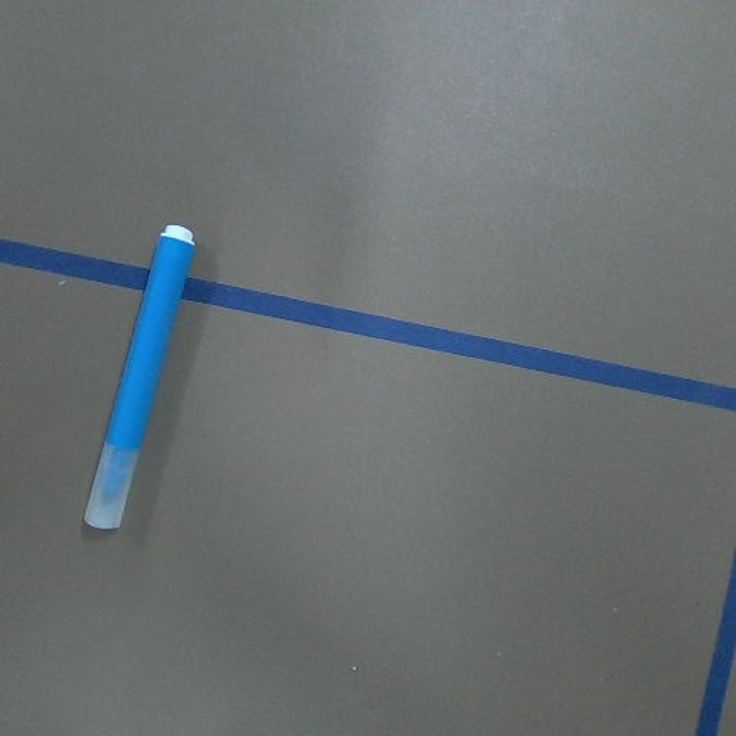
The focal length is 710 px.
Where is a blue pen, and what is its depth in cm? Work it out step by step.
Location: (174, 253)
Edges: (100, 528), (180, 227)
Apparent size = sqrt((180 - 100)**2 + (528 - 227)**2) = 311 px
Actual size ~ 13.4 cm
Distance from the camera = focal length * actual size / apparent size = 710 * 13.4 / 311 = 30.6 cm
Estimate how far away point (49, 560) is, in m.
0.314
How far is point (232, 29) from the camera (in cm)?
31.4
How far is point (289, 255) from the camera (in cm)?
31.6
